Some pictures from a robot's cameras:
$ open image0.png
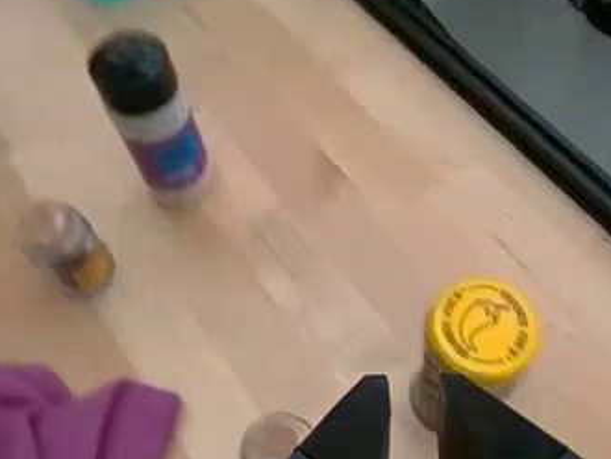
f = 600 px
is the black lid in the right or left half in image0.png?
Left

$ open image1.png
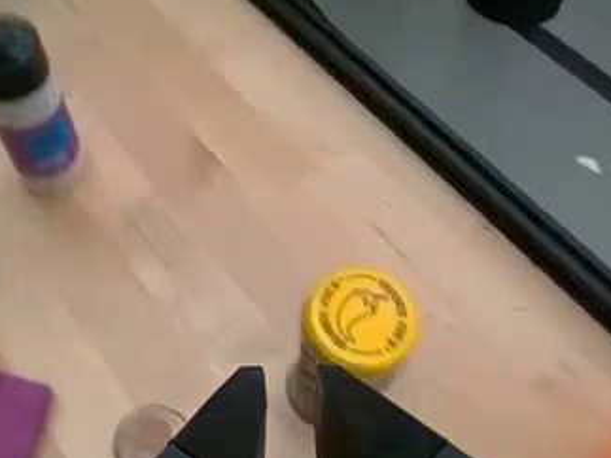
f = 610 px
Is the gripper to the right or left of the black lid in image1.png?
Right

